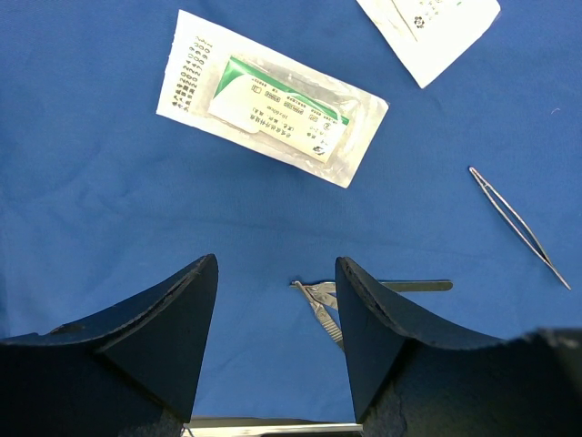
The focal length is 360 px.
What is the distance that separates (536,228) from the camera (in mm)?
259

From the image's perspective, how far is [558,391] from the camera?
0.032 m

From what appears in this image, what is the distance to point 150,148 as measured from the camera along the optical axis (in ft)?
0.743

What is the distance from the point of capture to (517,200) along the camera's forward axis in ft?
0.823

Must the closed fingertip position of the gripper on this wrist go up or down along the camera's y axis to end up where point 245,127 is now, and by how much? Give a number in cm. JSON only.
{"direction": "up", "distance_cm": 7.5}

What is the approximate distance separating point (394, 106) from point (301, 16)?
7.7 centimetres

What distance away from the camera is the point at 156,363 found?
8.4 cm

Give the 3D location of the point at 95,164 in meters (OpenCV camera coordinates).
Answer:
(-0.124, -0.037, 0.228)

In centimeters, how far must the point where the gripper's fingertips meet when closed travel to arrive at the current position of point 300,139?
10.2

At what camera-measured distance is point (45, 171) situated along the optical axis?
0.751 ft

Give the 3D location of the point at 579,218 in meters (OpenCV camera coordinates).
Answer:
(0.212, -0.003, 0.258)

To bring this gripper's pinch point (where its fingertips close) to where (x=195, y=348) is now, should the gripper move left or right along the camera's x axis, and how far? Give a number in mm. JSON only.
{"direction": "left", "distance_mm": 26}

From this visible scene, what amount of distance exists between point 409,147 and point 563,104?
0.333 feet

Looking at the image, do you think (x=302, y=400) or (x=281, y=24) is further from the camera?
(x=302, y=400)

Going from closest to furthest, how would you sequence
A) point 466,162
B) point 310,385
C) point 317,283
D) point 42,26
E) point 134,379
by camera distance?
point 134,379 → point 42,26 → point 466,162 → point 317,283 → point 310,385

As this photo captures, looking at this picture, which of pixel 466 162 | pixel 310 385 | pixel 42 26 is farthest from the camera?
pixel 310 385

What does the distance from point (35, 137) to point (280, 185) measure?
156 millimetres

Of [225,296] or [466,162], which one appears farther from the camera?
[225,296]

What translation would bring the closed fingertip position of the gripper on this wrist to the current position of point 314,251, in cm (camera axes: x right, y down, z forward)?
(2.3, 0.4, 10.9)

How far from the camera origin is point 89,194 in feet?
0.773

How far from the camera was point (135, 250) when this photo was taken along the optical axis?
252 mm

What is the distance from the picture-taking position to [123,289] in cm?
26.3

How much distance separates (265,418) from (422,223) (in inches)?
8.84

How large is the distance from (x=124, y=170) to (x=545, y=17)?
0.894ft

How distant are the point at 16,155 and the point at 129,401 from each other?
223 millimetres

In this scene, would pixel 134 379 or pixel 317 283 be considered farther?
pixel 317 283

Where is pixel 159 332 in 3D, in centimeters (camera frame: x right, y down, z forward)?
(-3.1, 2.6, 8.5)
